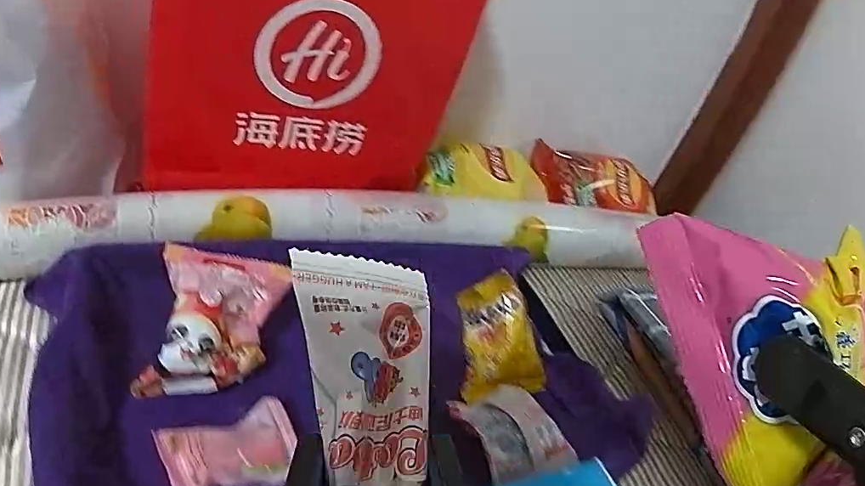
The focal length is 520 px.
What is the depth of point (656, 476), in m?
0.341
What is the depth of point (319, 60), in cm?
32.3
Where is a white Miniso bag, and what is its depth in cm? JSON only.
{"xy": [10, 59], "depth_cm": 22.5}
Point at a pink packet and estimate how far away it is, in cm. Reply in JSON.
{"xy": [246, 454], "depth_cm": 24.2}
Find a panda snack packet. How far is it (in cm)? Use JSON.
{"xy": [223, 296], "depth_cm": 28.2}
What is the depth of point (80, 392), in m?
0.235
